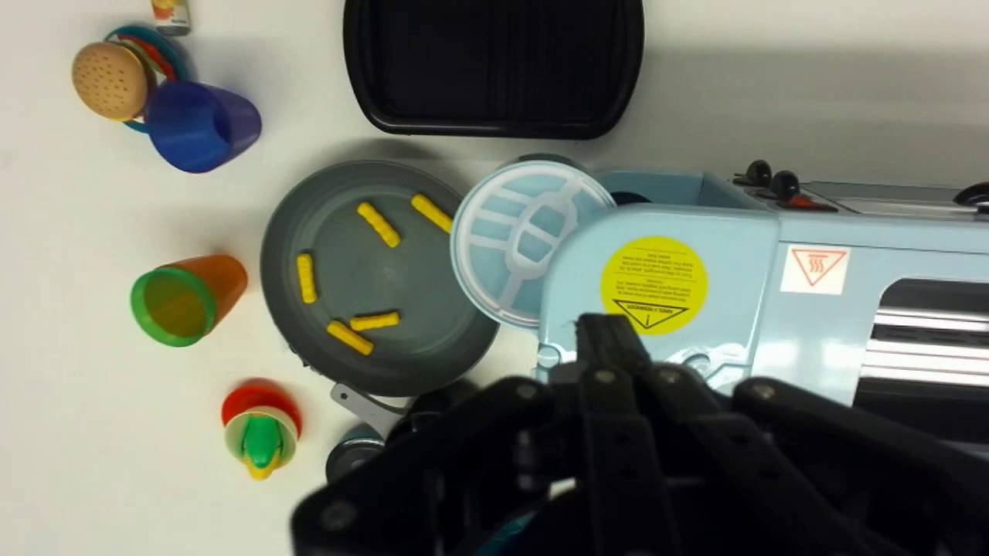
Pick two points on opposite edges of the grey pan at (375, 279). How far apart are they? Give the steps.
Physical size ~ 25.2 cm
Edge pixels: (339, 165), (404, 395)
Size in pixels = sqrt((404 - 339)**2 + (395 - 165)**2) = 239 px
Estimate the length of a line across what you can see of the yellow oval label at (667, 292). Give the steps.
Physical size ~ 6.5 cm
Edge pixels: (614, 255), (697, 314)
Size in pixels = sqrt((697 - 614)**2 + (314 - 255)**2) = 102 px
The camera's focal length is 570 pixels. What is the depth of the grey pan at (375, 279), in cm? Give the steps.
Depth = focal length * physical size / size in pixels = 570 * 25.2 / 239 = 60.1 cm
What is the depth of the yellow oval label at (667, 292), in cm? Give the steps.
Depth = focal length * physical size / size in pixels = 570 * 6.5 / 102 = 36.3 cm
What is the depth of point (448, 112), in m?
0.53
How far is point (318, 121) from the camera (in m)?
0.56
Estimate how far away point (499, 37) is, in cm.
50.3
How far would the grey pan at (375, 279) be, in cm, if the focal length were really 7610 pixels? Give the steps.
Depth = focal length * physical size / size in pixels = 7610 * 25.2 / 239 = 802.4 cm
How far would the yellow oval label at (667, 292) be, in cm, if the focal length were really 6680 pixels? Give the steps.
Depth = focal length * physical size / size in pixels = 6680 * 6.5 / 102 = 425.7 cm
